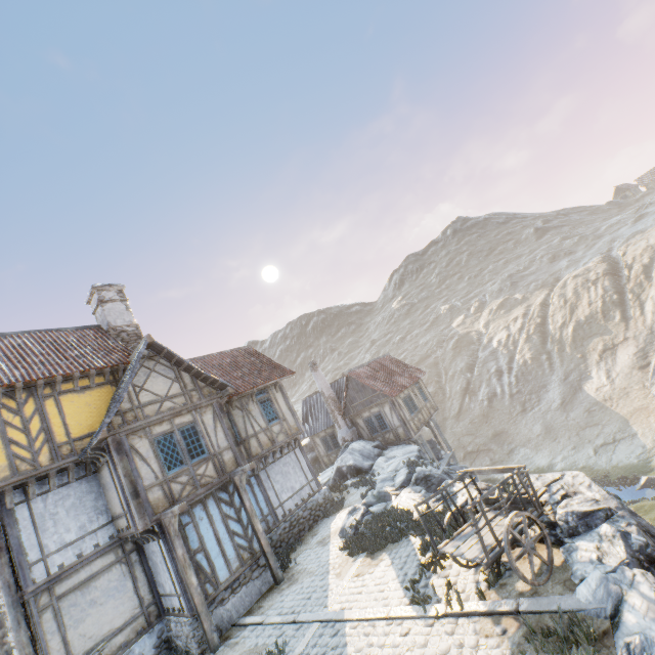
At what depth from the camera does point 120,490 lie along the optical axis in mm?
10500

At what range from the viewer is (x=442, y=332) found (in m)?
71.2

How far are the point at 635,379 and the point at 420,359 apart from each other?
35.8 metres

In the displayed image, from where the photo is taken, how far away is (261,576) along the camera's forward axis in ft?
38.1

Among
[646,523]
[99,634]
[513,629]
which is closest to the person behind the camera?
[513,629]

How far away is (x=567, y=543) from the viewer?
6.49 metres

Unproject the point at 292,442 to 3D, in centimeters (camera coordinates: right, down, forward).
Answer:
(-180, 587, 1670)

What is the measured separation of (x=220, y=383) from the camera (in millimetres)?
13625

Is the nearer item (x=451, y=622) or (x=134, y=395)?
(x=451, y=622)

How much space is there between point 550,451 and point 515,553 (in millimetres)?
29712

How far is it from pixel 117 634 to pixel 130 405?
22.5 ft

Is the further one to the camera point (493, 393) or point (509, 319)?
point (509, 319)

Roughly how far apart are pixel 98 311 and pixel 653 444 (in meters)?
37.0

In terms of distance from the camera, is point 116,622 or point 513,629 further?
point 116,622

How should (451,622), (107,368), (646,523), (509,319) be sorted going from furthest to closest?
(509,319) → (107,368) → (646,523) → (451,622)

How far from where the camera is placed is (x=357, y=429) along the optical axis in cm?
2441

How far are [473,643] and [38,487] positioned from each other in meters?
12.7

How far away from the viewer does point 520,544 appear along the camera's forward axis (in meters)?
6.32

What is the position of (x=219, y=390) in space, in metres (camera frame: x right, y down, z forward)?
(-4.58, 2.67, 13.91)

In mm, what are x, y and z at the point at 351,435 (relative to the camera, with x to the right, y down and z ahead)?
(1767, 7933, 24062)

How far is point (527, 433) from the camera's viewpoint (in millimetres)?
34906

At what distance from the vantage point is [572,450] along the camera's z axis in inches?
1141

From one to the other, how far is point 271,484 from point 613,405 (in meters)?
32.4
